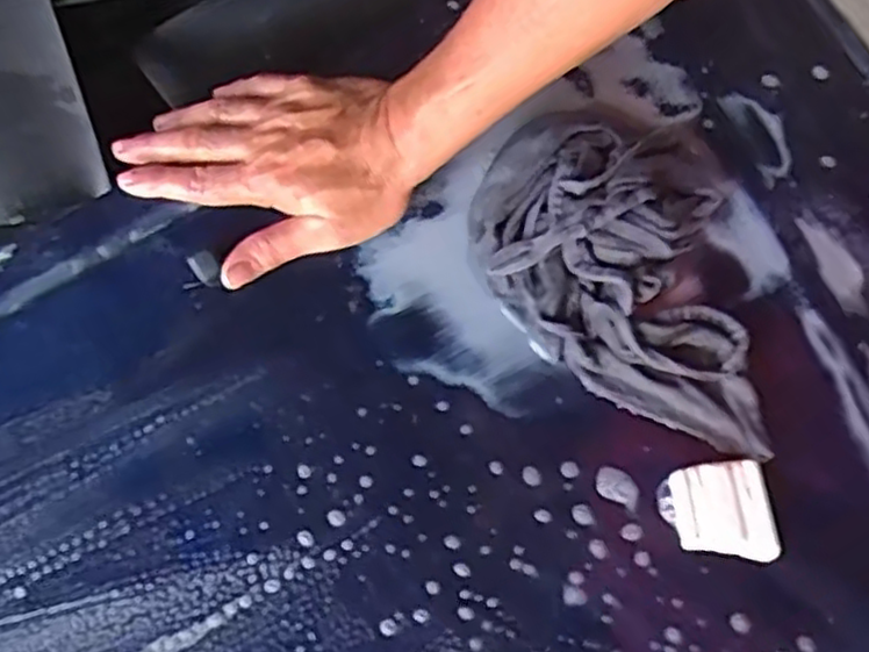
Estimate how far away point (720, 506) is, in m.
0.451
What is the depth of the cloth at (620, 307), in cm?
48.2
